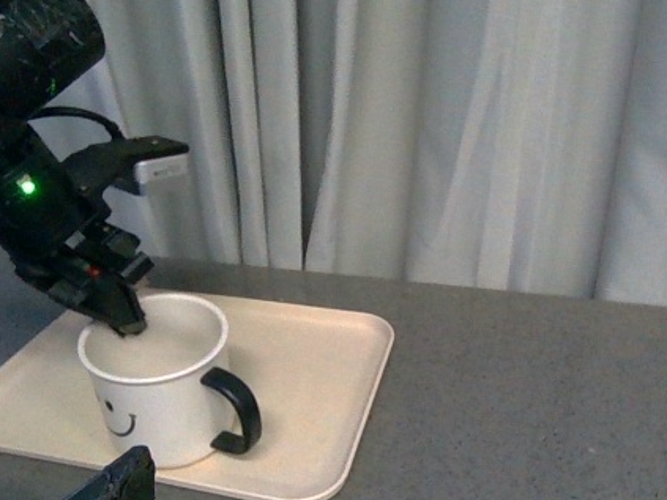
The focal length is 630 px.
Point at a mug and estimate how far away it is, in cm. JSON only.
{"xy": [167, 395], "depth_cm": 38.4}
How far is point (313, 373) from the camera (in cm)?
52.5
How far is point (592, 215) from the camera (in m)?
0.59
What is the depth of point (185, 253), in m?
0.71
